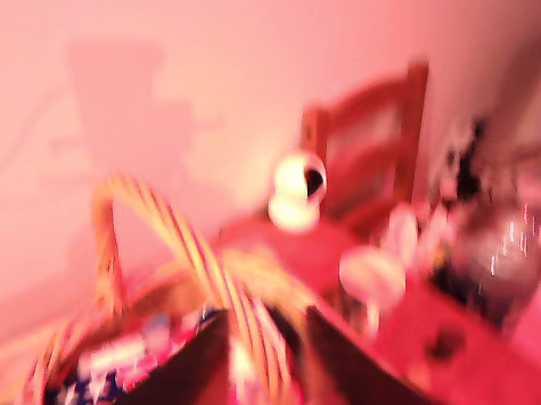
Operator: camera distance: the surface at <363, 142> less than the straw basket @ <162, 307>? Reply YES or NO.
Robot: NO
